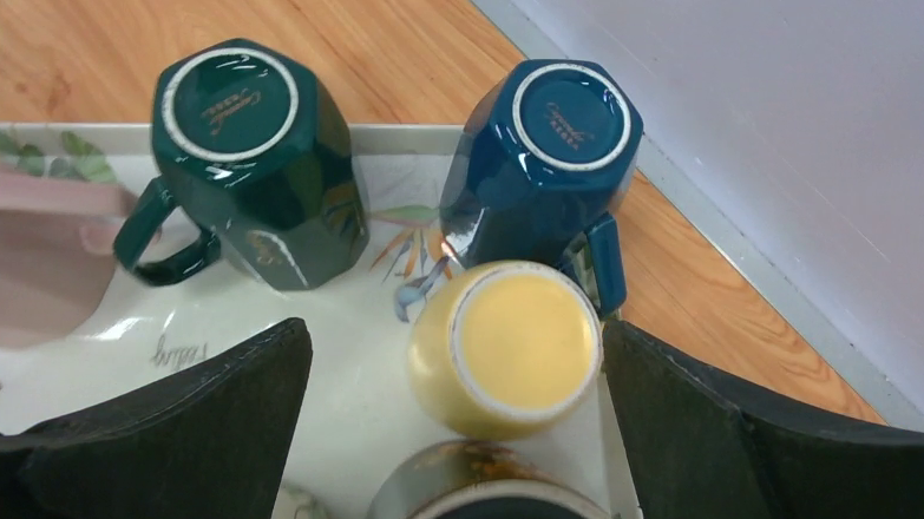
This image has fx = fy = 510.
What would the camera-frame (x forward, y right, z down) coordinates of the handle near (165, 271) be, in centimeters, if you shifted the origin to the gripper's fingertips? [9.6, -13.8, -1.6]
